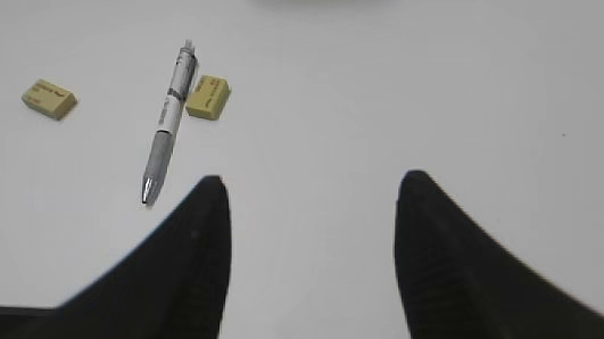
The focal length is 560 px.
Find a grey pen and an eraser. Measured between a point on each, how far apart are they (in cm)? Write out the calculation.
Grey pen: at (185, 68), depth ≈ 42.8 cm
Eraser: at (51, 100), depth ≈ 40.9 cm
Difference across the image ≈ 9.6 cm
Depth difference = 42.8 - 40.9 = 1.9 cm
Total distance = sqrt(difference across the image^2 + depth difference^2) = sqrt(9.6^2 + 1.9^2) = 9.8 cm
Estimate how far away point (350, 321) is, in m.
0.320
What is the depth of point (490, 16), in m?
0.470
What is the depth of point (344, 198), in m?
0.368
